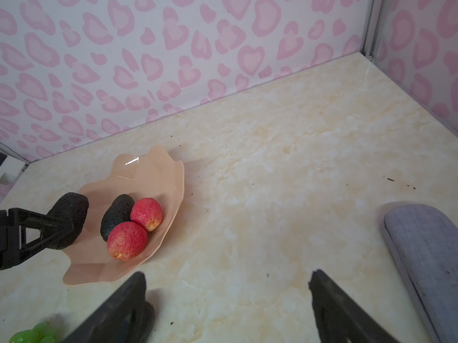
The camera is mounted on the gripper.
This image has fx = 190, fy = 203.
If one sentence says the grape-side avocado at (118,213) is not left of centre and another says the grape-side avocado at (118,213) is not right of centre, which sentence is wrong, the first or the second?
A: the first B: the second
Answer: A
Seen from the wrist camera, if a straight sideways move brings the gripper against the grape-side avocado at (118,213), which side of the grape-side avocado at (118,213), left or right, gets touched?
A: left B: right
Answer: B
